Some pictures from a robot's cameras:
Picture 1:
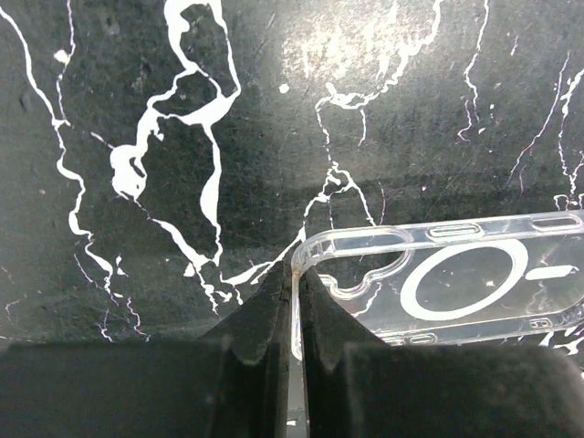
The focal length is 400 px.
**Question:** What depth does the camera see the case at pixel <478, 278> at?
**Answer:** 0.197 meters

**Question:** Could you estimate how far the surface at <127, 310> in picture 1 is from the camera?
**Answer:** 0.170 meters

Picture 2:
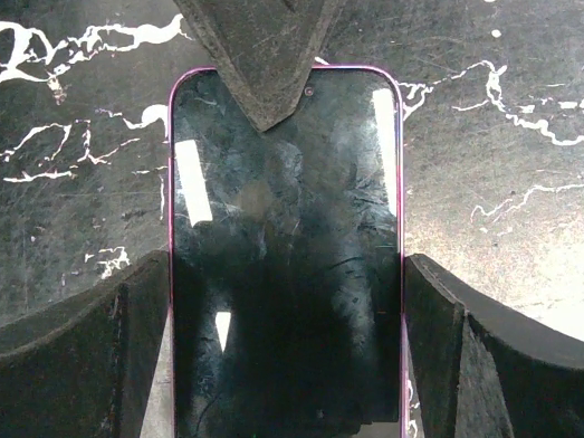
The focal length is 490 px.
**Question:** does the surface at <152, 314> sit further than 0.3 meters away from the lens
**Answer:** Nope

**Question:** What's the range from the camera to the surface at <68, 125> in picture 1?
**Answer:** 0.118 meters

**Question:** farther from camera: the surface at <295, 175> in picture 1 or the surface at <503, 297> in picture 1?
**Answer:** The surface at <503, 297> in picture 1

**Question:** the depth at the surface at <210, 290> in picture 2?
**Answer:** 0.163 meters

